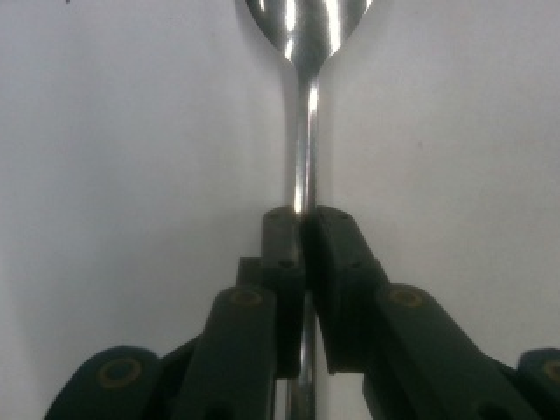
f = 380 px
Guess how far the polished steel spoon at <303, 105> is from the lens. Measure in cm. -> That's 10.3 cm.
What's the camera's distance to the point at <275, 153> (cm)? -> I'd estimate 11.1 cm.
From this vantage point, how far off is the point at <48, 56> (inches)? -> It's roughly 4.1 in from the lens.
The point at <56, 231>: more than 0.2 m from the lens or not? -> no
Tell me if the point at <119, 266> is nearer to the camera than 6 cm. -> no
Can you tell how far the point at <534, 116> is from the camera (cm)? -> The camera is 11.2 cm from the point at <534, 116>.
